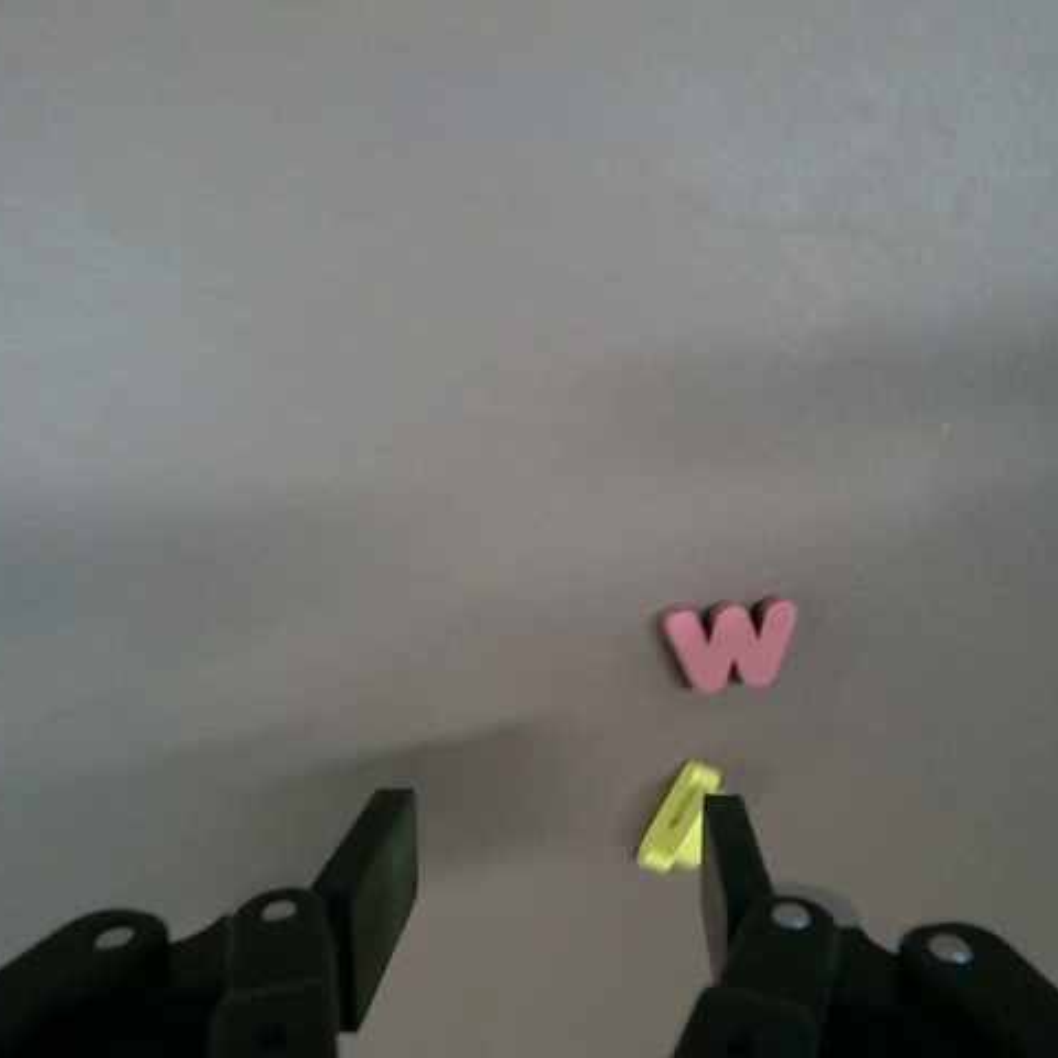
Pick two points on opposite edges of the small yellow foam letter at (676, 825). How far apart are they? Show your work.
Physical size ~ 3.3 cm
Endpoints: (665, 872), (693, 761)
Size in pixels = sqrt((693 - 665)**2 + (872 - 761)**2) = 114 px
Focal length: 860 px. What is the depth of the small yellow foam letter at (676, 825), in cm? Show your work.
Depth = focal length * physical size / size in pixels = 860 * 3.3 / 114 = 24.9 cm
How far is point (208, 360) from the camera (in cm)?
20.8
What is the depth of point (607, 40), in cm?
20.4
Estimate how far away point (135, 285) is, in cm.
20.3
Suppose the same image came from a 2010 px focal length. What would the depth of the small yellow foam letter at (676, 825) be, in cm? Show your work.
Depth = focal length * physical size / size in pixels = 2010 * 3.3 / 114 = 58.2 cm
